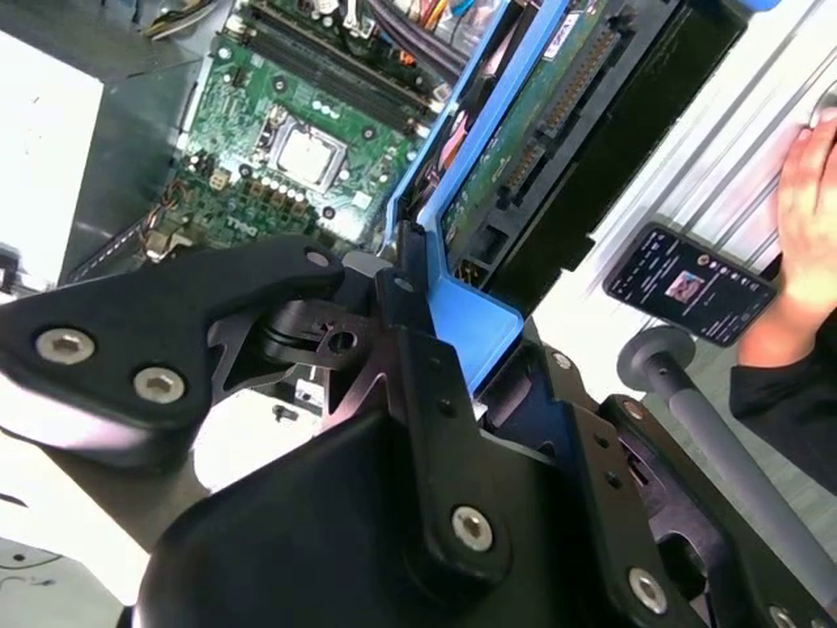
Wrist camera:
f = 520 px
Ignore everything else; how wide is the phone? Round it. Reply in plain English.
roughly 3 in

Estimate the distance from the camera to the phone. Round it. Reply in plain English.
The phone sits about 19 in away.

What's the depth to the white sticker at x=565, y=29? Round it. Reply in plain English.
I'd estimate 5 in.

